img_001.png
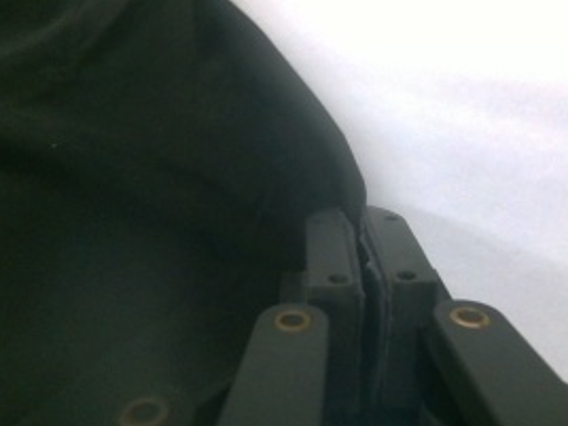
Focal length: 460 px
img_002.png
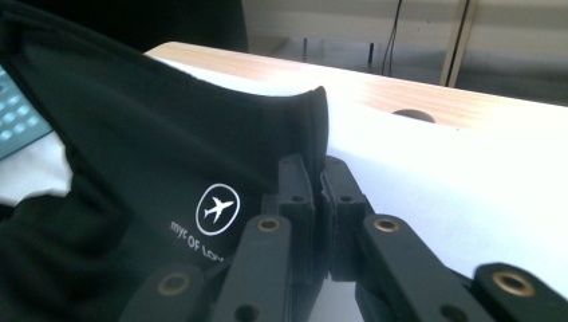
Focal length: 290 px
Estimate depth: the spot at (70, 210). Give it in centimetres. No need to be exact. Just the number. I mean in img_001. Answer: 17
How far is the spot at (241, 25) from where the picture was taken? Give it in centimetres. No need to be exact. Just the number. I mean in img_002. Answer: 127
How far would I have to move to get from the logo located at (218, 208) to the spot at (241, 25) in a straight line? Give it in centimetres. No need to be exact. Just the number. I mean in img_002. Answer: 128
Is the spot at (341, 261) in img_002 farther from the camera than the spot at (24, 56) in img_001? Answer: No
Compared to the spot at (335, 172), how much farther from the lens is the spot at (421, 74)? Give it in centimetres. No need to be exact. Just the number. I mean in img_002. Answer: 142
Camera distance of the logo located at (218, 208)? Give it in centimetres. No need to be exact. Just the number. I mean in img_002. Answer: 16
